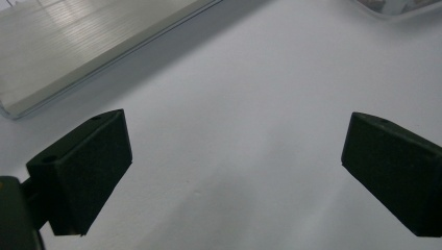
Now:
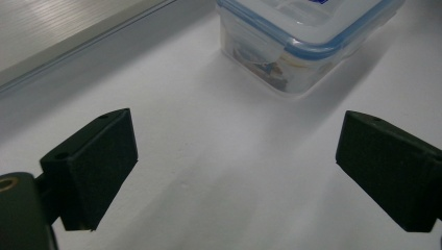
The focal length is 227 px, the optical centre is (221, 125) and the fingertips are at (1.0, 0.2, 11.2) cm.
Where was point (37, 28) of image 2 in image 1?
[67, 51]
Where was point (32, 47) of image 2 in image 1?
[64, 68]
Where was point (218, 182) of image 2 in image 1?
[229, 189]
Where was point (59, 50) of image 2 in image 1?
[88, 69]
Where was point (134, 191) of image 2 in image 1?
[153, 198]
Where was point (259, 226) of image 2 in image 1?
[266, 233]
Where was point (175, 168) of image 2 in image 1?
[189, 177]
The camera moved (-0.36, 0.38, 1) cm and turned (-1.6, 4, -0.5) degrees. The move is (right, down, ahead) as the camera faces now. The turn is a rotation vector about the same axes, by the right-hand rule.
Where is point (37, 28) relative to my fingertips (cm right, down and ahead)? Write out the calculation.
Same point in image 1: (67, 51)
Lens distortion: small
Without the rotation = (67, 51) rotated by (1.6, -4, 0.5) degrees = (42, 38)
Parallax in y = 38 - 28 = 10 px
Pixels from centre = 38 - 125 = -87 px
Depth = (focal length × move down - pixels from centre × move ahead) / parallax = (227 × 0.38 - (-87) × 1) / 10 = (86.26 - (-87)) / 10 = 173.26 / 10 = 17.3 cm
Right of the camera ≈ -14.2 cm
Down from the camera ≈ -7.4 cm
From the fingertips = (right, down, depth) - fingertips = (-14.2, -7.4, 17.3) - (1.0, 0.2, 11.2) = (-15.2, -7.6, 6.1) cm
Between the fingers? no
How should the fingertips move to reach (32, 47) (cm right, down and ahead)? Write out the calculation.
Same point in image 1: (64, 68)
Lens distortion: small
Without the rotation = (64, 68) rotated by (1.6, -4, 0.5) degrees = (39, 56)
Parallax in y = 56 - 47 = 9 px, too small to triangulate
Depth by eye ≈ 16.7 cm
Right of the camera = (x - centre x) × depth / focal length = (32 - 221) × 16.7 / 227 = -13.9 cm
Down from the camera = (y - centre y) × depth / focal length = (47 - 125) × 16.7 / 227 = -5.7 cm
From the fingertips = (right, down, depth) - fingertips = (-13.9, -5.7, 16.7) - (1.0, 0.2, 11.2) = (-14.9, -5.9, 5.5) cm
Between the fingers? no
